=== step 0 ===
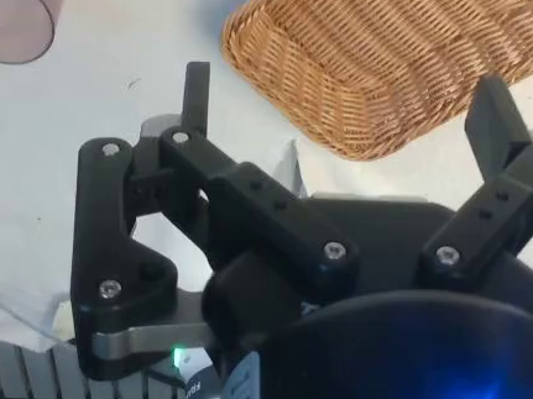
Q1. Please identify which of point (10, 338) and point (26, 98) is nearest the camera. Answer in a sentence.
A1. It's point (26, 98).

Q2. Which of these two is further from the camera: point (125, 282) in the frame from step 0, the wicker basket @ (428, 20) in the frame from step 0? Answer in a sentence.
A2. It's the wicker basket @ (428, 20) in the frame from step 0.

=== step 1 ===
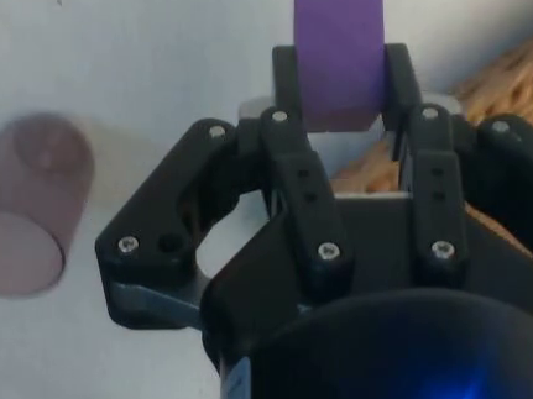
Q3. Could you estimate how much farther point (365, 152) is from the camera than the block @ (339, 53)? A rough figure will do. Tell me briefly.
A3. Just about 24 cm.

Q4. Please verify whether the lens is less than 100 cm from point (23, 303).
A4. Yes

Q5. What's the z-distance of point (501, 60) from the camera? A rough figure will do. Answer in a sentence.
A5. It's 40 cm away.

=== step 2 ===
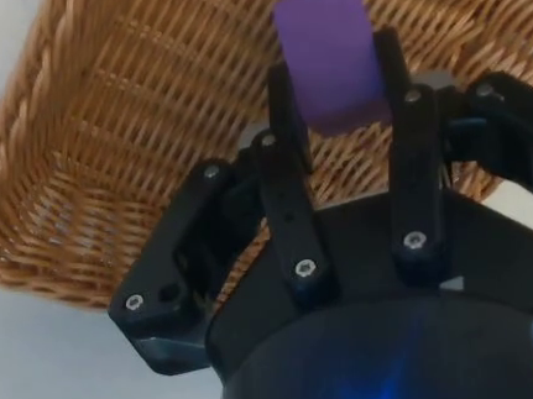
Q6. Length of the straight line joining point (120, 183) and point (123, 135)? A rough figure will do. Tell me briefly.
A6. Close to 3 cm.

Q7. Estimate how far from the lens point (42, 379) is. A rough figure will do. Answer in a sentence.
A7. It's 49 cm away.

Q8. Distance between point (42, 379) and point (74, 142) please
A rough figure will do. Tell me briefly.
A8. 22 cm

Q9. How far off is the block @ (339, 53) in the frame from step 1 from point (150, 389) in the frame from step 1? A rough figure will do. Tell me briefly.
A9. Estimated: 47 cm.

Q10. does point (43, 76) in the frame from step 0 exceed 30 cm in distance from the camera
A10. Yes

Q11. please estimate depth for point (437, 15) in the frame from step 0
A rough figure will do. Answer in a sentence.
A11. The camera is 60 cm from point (437, 15) in the frame from step 0.

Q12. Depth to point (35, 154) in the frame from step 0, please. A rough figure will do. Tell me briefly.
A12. 71 cm.

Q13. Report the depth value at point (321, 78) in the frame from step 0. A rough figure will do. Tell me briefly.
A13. Approximately 63 cm.

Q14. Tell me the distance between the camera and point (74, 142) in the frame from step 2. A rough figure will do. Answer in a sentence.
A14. It's about 34 cm away.

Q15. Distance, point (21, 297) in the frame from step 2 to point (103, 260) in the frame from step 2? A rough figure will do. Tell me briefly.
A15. Best guess: 11 cm.

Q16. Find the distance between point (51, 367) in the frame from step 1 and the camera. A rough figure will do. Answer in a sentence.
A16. It's roughly 61 cm from the lens.

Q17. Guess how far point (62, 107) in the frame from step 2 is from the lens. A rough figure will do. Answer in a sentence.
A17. Its depth is about 32 cm.

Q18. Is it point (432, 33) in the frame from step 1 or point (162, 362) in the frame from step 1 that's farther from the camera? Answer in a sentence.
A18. Point (162, 362) in the frame from step 1 sits farther back.

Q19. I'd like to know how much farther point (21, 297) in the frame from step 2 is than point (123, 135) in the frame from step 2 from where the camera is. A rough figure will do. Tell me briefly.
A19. 10 cm farther.

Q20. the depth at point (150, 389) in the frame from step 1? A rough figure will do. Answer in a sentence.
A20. The camera is 62 cm from point (150, 389) in the frame from step 1.

